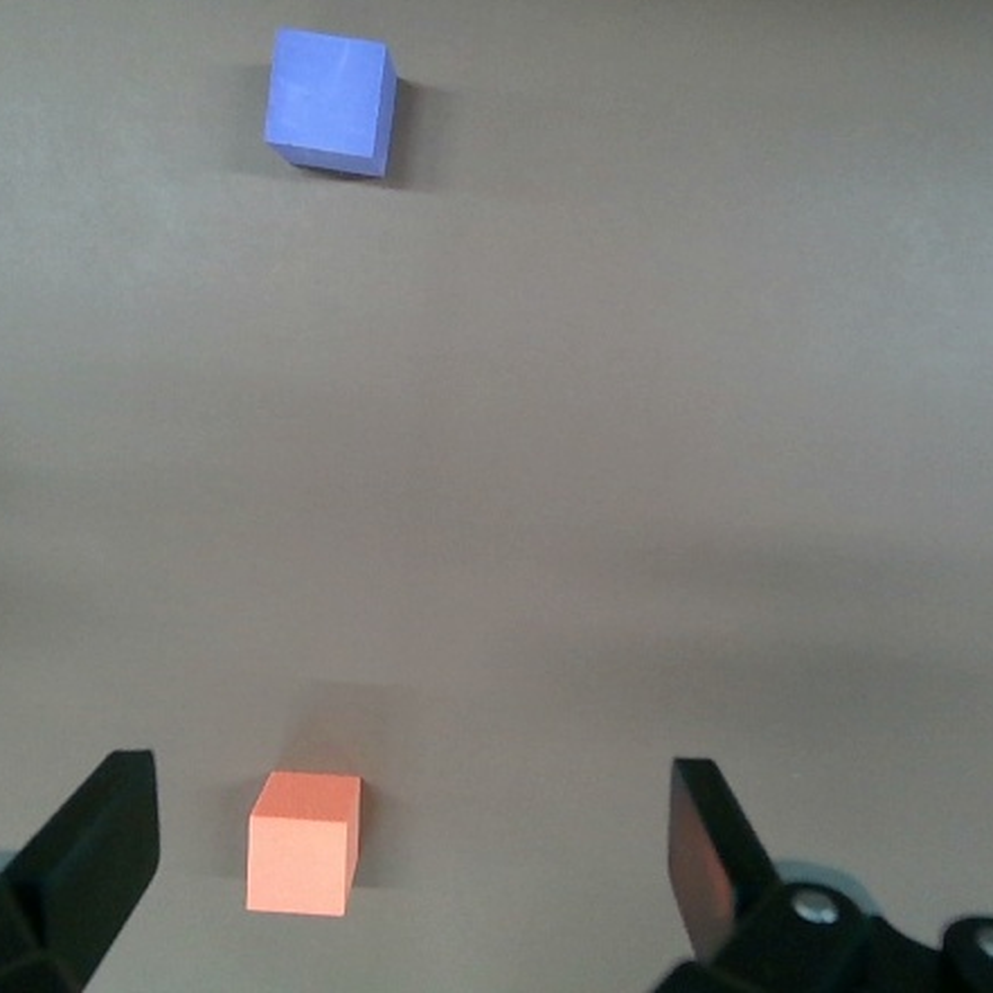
Input: How far should the jaws open to grab the orange block seen at (302, 841)? Measure in cm. Format: JSON
Output: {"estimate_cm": 6.8}
Input: How far is the orange block seen at (302, 841) from me, looking through this camera? Measure in cm. Format: JSON
Output: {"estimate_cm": 52.7}
